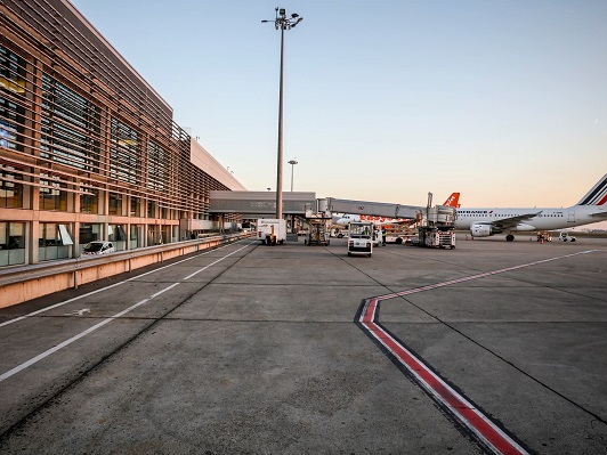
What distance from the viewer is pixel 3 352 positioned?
5.88m

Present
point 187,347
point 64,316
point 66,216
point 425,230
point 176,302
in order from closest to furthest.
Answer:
point 187,347 → point 64,316 → point 176,302 → point 66,216 → point 425,230

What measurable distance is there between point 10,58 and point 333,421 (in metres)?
17.1

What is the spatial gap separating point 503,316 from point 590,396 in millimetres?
4409

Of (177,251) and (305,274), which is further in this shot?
(177,251)

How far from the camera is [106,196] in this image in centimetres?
2056

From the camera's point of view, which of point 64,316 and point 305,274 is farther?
point 305,274

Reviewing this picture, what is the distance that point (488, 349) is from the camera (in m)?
6.38

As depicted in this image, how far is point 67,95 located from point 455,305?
18.0 m

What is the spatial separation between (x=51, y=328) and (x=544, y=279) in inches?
679

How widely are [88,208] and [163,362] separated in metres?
18.0

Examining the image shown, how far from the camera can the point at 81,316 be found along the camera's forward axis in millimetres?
8252

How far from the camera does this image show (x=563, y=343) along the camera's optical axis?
6743mm

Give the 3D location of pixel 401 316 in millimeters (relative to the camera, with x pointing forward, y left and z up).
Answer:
(8725, -2371, -2163)

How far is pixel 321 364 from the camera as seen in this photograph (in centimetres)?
558

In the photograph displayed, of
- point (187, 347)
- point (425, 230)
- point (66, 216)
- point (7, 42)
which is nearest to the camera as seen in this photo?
point (187, 347)

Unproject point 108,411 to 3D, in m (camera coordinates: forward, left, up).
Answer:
(4.08, 2.20, -2.08)

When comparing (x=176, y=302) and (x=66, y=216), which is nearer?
(x=176, y=302)

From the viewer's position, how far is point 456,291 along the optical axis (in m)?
12.2

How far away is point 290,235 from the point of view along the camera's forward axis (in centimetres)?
7482

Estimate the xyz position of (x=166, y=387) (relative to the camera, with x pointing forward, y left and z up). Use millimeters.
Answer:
(4721, 1799, -2094)

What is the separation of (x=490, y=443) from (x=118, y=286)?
1176 cm

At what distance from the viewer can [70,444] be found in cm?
348
